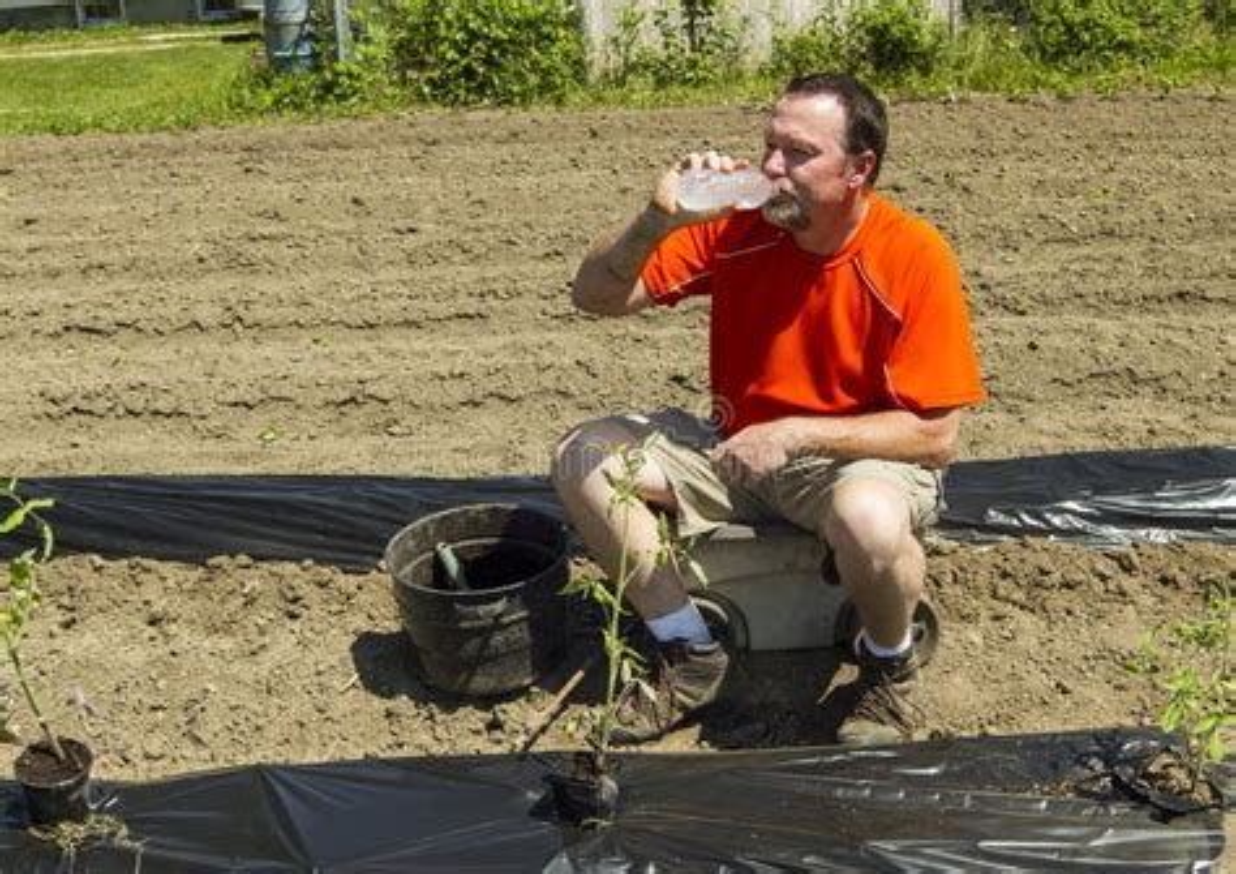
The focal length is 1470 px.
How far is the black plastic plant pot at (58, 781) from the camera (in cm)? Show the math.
Opposite edges: (58, 737), (58, 823)
Actual size ≈ 16.3 cm
Apparent size = 823 - 737 = 86 px
Depth = focal length * actual size / apparent size = 1470 * 16.3 / 86 = 278.6 cm
